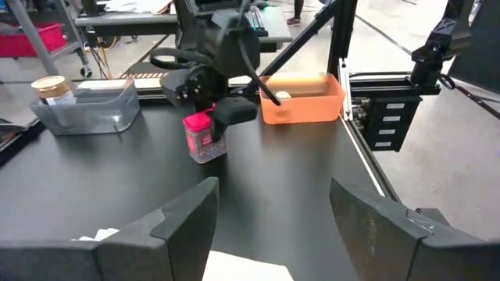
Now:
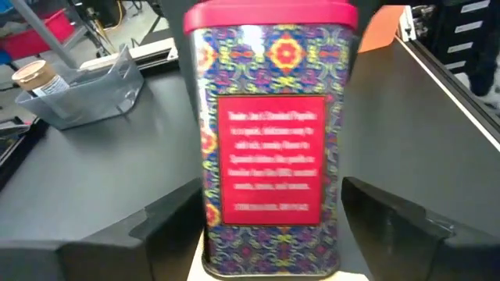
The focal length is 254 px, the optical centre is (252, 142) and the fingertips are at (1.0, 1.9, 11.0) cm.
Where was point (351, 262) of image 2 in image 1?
[271, 256]
